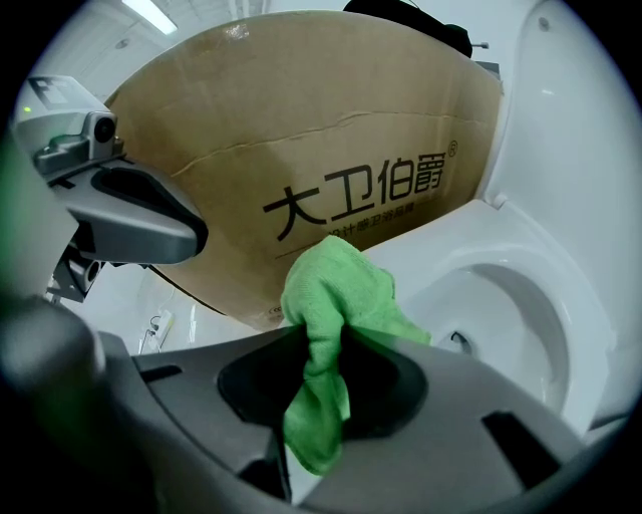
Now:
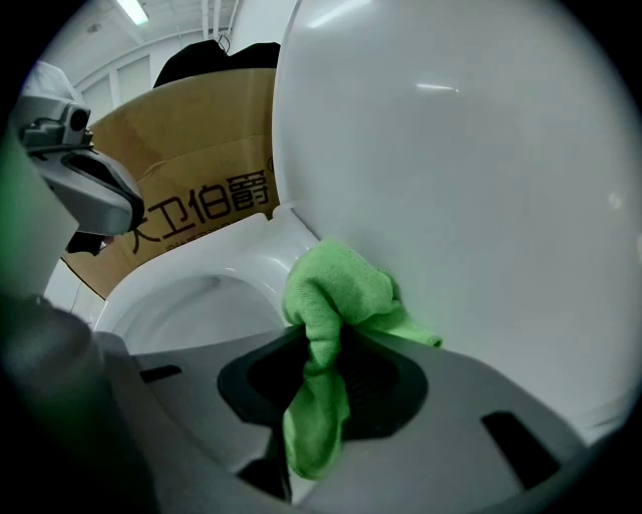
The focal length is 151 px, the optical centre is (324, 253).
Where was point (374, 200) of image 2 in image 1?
out of view
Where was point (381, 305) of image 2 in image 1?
moved
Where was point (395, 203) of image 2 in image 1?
out of view
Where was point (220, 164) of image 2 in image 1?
[419, 137]
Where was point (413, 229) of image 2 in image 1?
out of view
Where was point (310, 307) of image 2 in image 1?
moved
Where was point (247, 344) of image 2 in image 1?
on the gripper
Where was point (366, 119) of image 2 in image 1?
out of view
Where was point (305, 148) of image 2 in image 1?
out of view
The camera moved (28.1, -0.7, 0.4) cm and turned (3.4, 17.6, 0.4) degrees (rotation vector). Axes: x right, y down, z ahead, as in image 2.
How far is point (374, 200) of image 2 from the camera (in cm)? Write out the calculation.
In image 1: out of view, so can't triangulate
Depth by eye ≈ 8.9 cm
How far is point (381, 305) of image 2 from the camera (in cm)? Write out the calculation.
In image 1: it moved, so can't triangulate
Depth by eye ≈ 9.9 cm
